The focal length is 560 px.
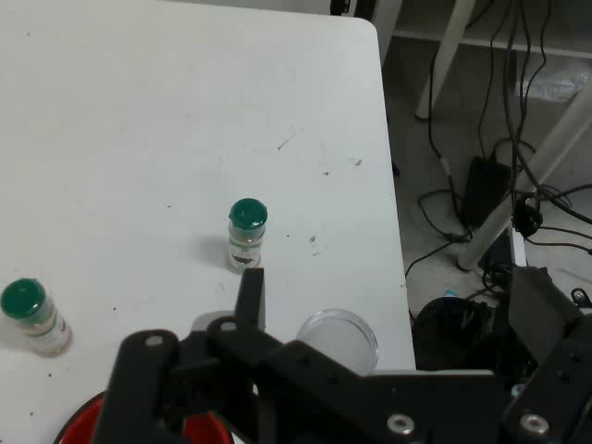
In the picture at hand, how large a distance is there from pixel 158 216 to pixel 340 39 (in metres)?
0.404

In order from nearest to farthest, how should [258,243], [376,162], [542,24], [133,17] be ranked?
[258,243] < [376,162] < [133,17] < [542,24]

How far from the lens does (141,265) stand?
62.3 centimetres

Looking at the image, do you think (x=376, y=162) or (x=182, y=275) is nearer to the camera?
(x=182, y=275)

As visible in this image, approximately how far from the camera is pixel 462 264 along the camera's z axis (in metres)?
1.287

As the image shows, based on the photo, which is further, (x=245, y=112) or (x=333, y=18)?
(x=333, y=18)

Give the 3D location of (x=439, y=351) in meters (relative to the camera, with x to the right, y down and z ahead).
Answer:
(0.263, 0.238, 1.030)

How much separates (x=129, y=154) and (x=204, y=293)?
212 millimetres

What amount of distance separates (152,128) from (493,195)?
93.3 cm

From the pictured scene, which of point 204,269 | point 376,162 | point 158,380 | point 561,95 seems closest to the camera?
point 158,380

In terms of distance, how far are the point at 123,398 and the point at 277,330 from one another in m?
0.498

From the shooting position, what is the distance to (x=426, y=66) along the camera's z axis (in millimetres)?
1650

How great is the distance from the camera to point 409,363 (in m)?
0.596

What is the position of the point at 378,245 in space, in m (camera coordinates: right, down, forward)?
(0.099, 0.029, 0.668)

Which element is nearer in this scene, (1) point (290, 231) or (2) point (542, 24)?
(1) point (290, 231)

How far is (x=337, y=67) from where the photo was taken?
81.8 centimetres

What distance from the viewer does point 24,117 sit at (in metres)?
0.712

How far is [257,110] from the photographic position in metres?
0.759

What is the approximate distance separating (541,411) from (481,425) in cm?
1.1

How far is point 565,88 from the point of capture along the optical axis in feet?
5.317

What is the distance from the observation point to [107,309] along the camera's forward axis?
59.4cm

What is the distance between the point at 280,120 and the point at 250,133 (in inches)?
1.88

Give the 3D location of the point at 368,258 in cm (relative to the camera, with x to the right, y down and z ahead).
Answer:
(8.5, 4.4, 65.8)
